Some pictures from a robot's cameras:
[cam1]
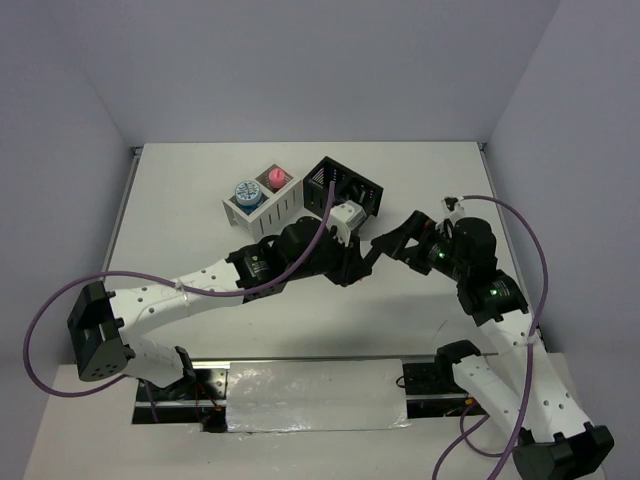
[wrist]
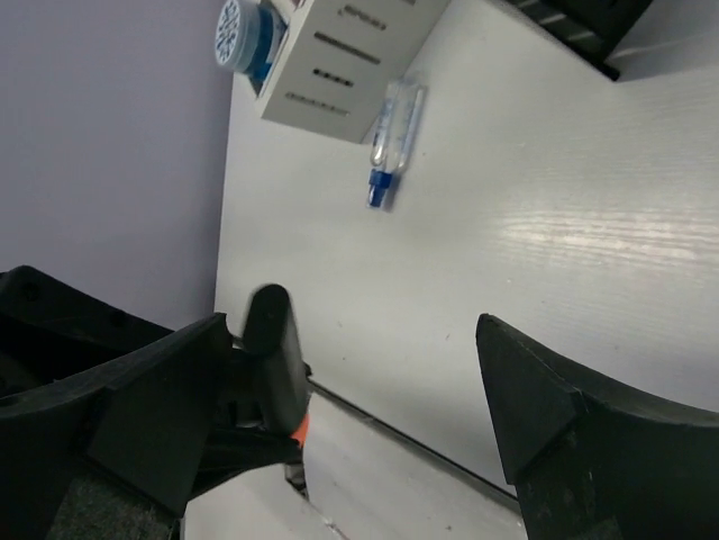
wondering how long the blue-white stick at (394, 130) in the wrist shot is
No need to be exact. 13 cm.
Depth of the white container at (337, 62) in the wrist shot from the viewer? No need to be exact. 42 cm.
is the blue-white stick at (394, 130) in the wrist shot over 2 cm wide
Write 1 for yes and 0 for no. 1
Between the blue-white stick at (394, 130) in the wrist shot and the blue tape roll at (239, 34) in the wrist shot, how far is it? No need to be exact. 16 cm.
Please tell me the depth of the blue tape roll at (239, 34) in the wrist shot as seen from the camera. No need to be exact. 39 cm.
